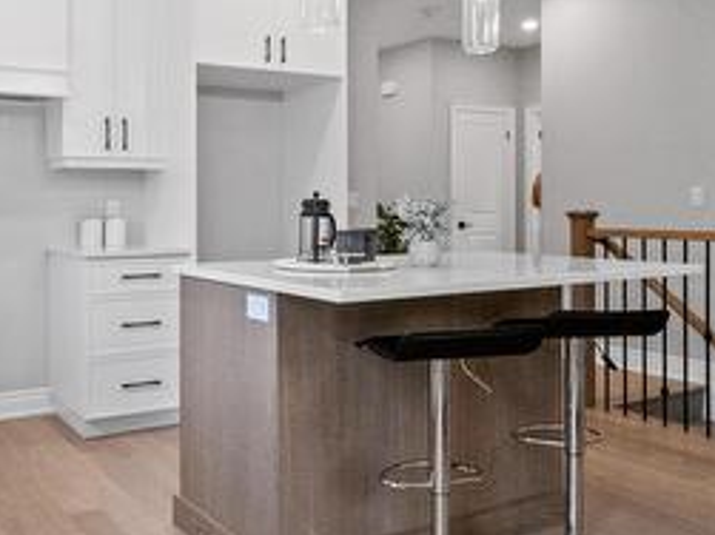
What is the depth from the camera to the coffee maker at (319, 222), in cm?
254.0
